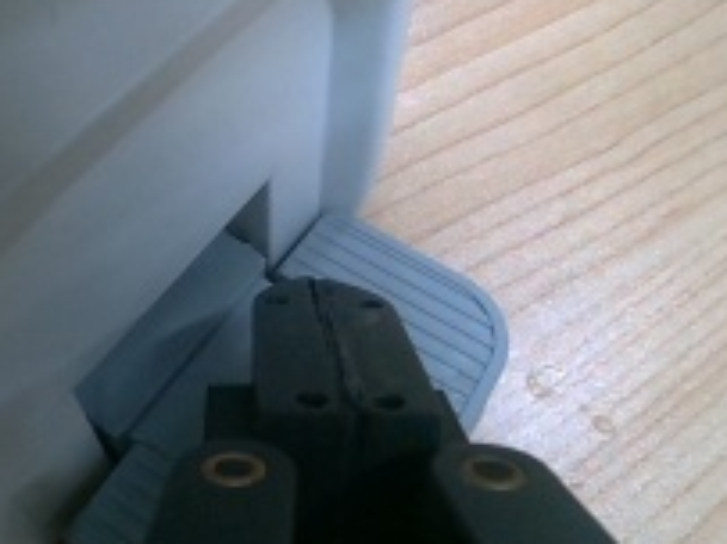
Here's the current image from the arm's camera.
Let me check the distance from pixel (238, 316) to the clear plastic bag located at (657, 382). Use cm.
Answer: No clear plastic bag in this image
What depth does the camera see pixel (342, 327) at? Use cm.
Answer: 8.9
